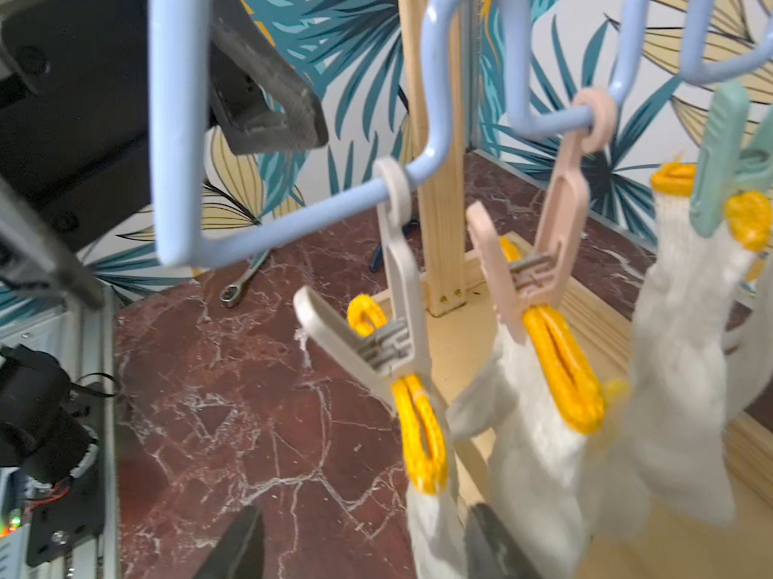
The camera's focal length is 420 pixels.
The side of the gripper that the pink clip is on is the right.
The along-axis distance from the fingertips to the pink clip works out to 50mm.
